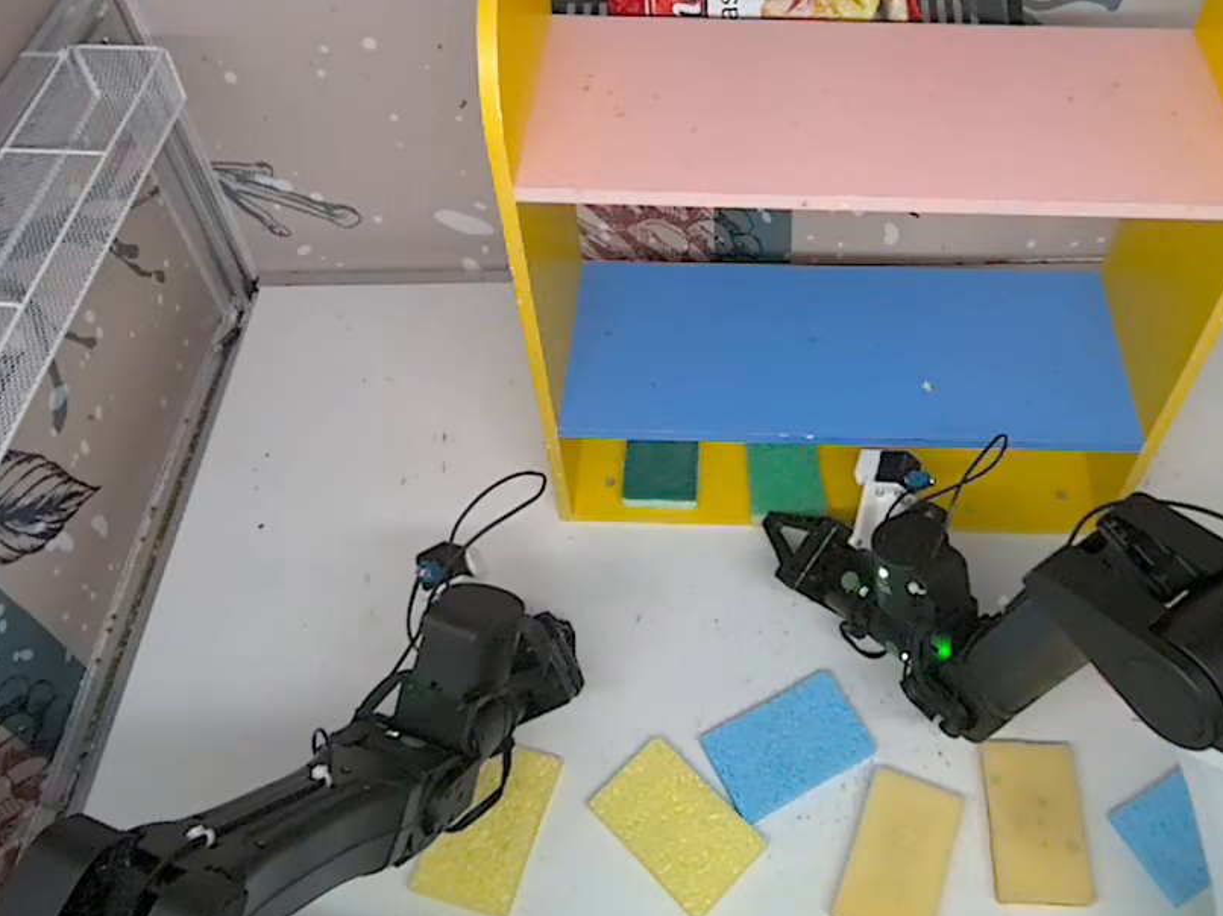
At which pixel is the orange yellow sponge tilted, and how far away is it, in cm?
(892, 886), 81.6 cm
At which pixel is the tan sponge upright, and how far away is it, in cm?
(1035, 834), 83.7 cm
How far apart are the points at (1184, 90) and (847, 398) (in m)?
0.351
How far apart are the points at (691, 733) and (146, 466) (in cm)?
63.1
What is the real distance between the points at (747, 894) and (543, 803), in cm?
17.1
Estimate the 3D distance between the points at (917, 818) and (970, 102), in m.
0.538
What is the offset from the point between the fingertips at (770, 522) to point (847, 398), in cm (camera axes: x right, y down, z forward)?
6.3, -11.4, -5.6
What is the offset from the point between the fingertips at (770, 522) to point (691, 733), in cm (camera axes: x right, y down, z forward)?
-7.0, 15.8, -10.0
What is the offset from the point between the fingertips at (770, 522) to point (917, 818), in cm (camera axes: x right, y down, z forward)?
10.4, 20.5, -15.4
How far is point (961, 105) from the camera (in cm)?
77.5
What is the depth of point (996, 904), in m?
0.816
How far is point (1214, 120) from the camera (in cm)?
77.7
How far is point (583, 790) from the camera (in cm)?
86.3
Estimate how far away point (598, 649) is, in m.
0.943
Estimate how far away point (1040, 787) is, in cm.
86.3
